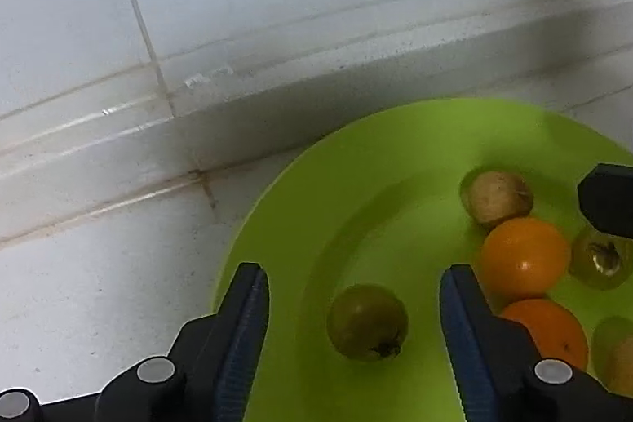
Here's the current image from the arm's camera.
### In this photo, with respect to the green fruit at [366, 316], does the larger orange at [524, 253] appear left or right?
right

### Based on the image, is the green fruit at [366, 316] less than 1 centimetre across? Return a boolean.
false

